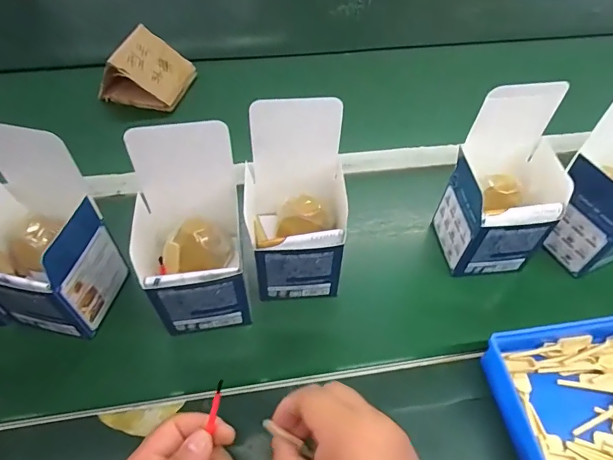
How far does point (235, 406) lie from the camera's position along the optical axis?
1.559 feet

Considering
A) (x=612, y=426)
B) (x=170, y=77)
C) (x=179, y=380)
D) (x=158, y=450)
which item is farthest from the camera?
(x=170, y=77)

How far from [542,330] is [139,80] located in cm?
58.5

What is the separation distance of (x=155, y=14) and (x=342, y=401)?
1.13 meters

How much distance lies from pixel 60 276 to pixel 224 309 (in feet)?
0.45

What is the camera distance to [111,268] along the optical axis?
0.41 m

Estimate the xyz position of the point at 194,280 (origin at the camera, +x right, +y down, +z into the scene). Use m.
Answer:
(-0.093, 0.042, 0.350)

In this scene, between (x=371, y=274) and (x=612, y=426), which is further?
(x=371, y=274)

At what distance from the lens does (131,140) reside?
328mm

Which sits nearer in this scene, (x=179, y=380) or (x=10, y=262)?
(x=10, y=262)

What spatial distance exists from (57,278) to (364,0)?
2.561 feet

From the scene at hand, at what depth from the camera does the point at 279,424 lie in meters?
0.32

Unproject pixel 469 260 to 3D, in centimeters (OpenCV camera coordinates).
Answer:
(17.0, 3.1, 44.1)

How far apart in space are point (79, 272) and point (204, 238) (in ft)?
0.36

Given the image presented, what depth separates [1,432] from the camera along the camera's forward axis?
349mm

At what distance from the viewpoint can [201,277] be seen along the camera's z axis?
13.76 inches

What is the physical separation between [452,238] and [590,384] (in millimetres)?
178

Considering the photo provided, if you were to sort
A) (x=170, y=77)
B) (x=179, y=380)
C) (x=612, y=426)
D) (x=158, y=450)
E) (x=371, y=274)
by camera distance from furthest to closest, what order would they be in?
(x=170, y=77), (x=371, y=274), (x=179, y=380), (x=612, y=426), (x=158, y=450)

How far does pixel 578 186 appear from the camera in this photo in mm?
423

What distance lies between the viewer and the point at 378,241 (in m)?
0.58

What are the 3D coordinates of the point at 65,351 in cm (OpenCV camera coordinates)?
(-22.9, 11.5, 40.4)

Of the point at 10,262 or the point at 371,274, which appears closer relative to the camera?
the point at 10,262

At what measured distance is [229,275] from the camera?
1.158 ft
